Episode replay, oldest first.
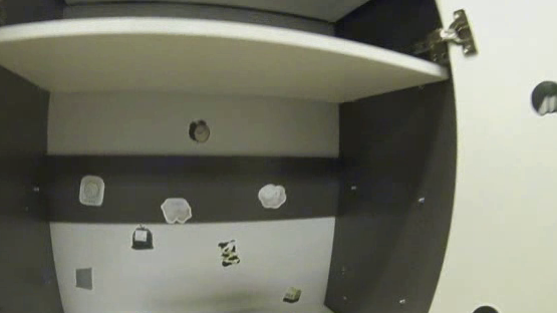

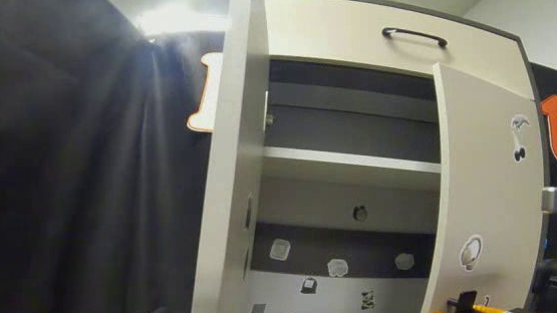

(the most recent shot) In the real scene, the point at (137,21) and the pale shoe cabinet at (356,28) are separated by 97 cm, point to point.
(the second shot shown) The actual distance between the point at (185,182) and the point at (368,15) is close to 68 cm.
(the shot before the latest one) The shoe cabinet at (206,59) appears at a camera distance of 30 cm.
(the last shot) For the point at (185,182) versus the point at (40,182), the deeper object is the point at (185,182).
